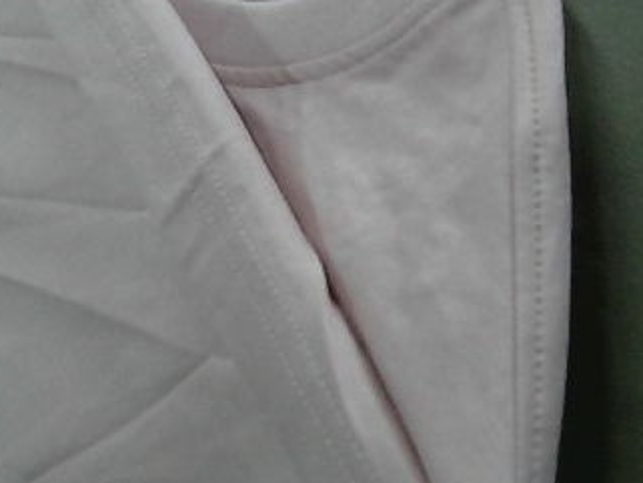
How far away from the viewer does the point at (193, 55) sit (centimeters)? About 22.9 cm
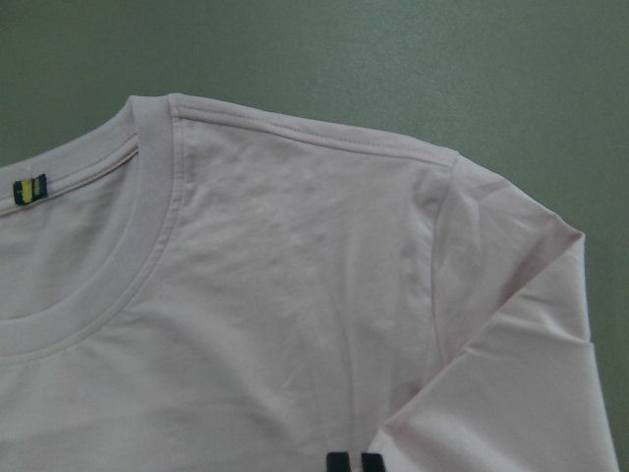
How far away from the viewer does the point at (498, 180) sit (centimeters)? About 19.7 cm
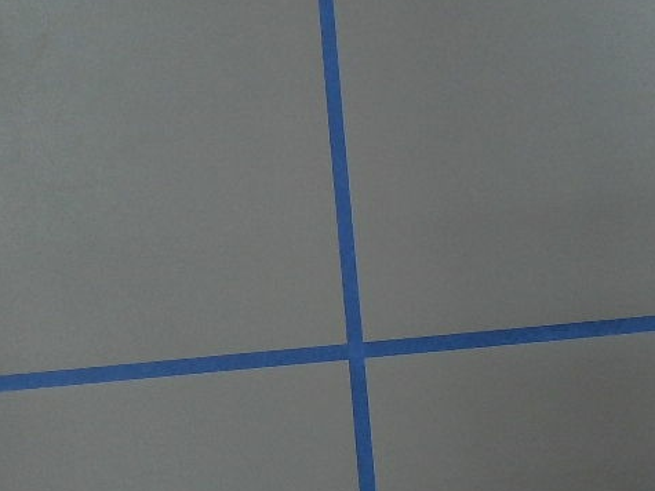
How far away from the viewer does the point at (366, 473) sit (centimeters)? About 38.4 cm
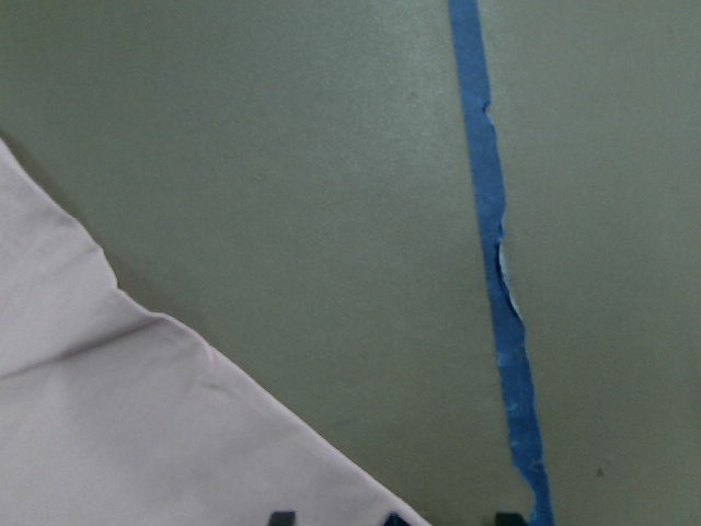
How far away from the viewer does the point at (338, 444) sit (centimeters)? About 16.0 cm
